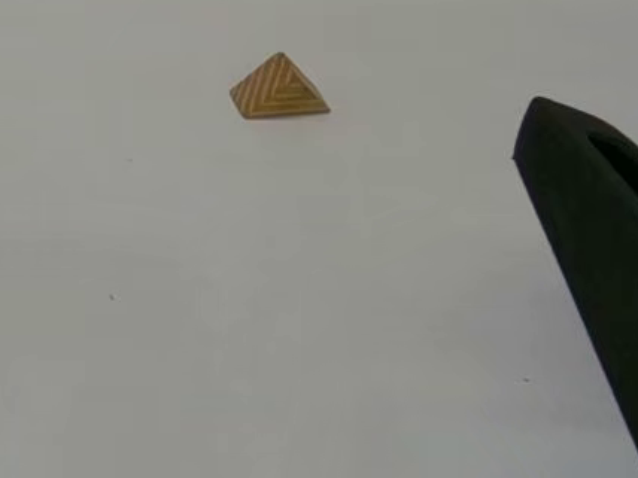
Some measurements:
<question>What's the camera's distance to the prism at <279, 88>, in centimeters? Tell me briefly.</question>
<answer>Roughly 49.1 cm.</answer>
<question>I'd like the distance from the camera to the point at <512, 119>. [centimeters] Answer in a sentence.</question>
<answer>I'd say 53.6 cm.</answer>
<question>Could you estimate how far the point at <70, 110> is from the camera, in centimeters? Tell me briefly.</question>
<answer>Close to 46.6 cm.</answer>
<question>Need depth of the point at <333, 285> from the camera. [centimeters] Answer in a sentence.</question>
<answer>That's 41.5 cm.</answer>
